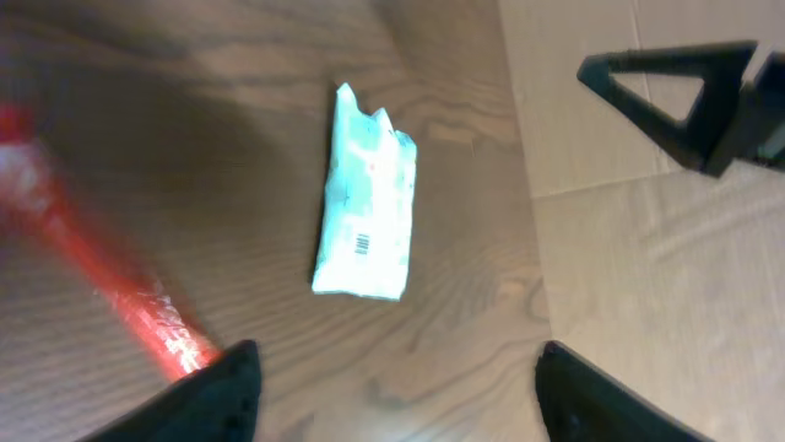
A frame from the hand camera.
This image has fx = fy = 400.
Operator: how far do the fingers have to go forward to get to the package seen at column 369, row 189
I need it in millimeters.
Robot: 175 mm
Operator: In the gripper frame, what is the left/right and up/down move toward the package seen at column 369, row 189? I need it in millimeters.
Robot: 17 mm left, 25 mm down
